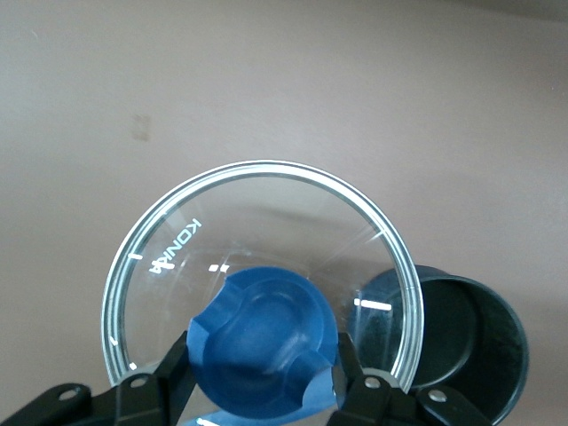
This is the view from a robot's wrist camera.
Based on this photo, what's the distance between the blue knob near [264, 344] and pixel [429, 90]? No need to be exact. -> Straight line: 0.37m.
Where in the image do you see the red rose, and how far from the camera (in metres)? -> I can't find the red rose in this picture.
